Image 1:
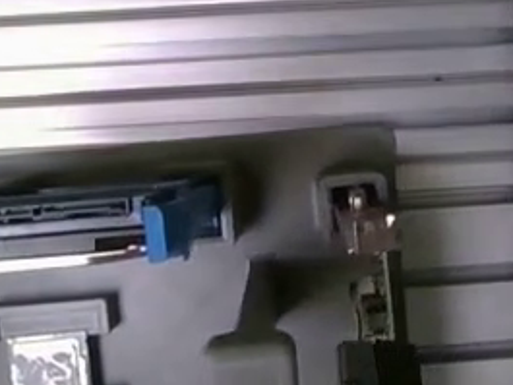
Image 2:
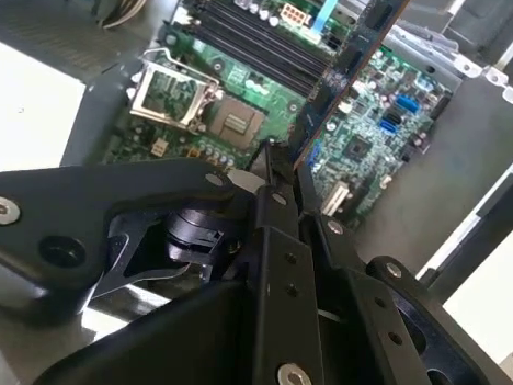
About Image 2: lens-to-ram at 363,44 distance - 143 mm
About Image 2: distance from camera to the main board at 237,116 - 388 mm
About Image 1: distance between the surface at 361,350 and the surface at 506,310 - 243 mm
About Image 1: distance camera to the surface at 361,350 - 163 mm
